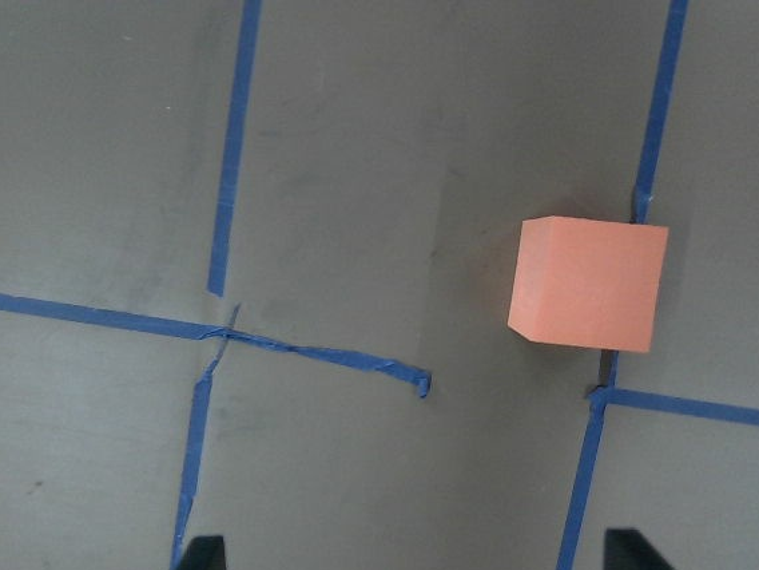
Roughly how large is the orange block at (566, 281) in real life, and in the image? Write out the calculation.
Real span ≈ 7.4 cm
Opposite edges: (516, 276), (656, 290)
Apparent span = √((656 - 516)² + (290 - 276)²) = 141 px
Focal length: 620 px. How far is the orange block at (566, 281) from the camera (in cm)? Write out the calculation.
Depth = focal length · real span / apparent span = 620 · 7.4 / 141 = 32.5 cm
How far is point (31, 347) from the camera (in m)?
0.37
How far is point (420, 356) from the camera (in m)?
0.37
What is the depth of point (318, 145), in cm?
35.6
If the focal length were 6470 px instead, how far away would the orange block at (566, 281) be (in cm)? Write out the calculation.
Depth = focal length · real span / apparent span = 6470 · 7.4 / 141 = 339.6 cm
